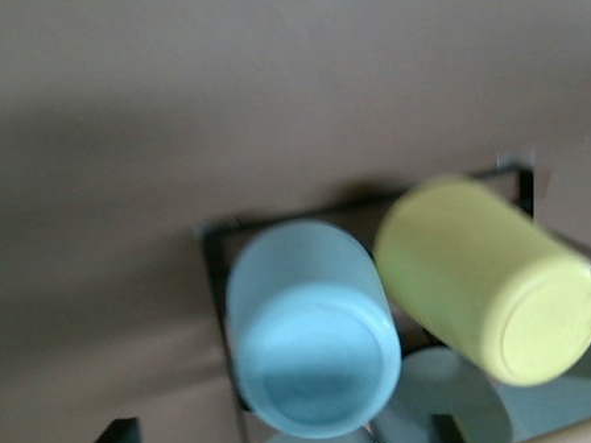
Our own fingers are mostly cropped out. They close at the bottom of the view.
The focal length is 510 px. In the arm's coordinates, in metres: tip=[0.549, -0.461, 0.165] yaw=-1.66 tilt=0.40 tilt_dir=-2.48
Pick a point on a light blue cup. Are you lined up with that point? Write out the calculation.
Light blue cup: at (313, 338)
Where the gripper would land: (274, 389)
Offset right in the picture ~ 0.014 m
Offset up in the picture ~ 0.018 m
Picture right, in the arm's axes = (cos(yaw), sin(yaw)) = (cos(-1.66), sin(-1.66)) = (-0.089, -0.996)
Picture up, in the arm's axes = (-sin(yaw), cos(yaw)) = (0.996, -0.089)
Move = offset right * picture right + offset up * picture up = 0.014 * (-0.089, -0.996) + 0.018 * (0.996, -0.089) = (0.017, -0.016) m
New position = tip + move = (0.549, -0.461) + (0.017, -0.016) = (0.566, -0.477) m
Length of the move = sqrt(0.017**2 + (-0.016)**2) = 0.023 m
Lined up (within 0.02 m)? 0.023 >= 0.02, so no
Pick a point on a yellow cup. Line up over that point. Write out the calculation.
Yellow cup: at (494, 284)
Where the gripper would land: (274, 389)
Offset right in the picture ~ 0.086 m
Offset up in the picture ~ 0.028 m
Picture right, in the arm's axes = (cos(yaw), sin(yaw)) = (cos(-1.66), sin(-1.66)) = (-0.089, -0.996)
Picture up, in the arm's axes = (-sin(yaw), cos(yaw)) = (0.996, -0.089)
Move = offset right * picture right + offset up * picture up = 0.086 * (-0.089, -0.996) + 0.028 * (0.996, -0.089) = (0.020, -0.088) m
New position = tip + move = (0.549, -0.461) + (0.020, -0.088) = (0.569, -0.549) m
Length of the move = sqrt(0.020**2 + (-0.088)**2) = 0.090 m
Lined up before the move (within 0.02 m)? 0.090 >= 0.02, so no
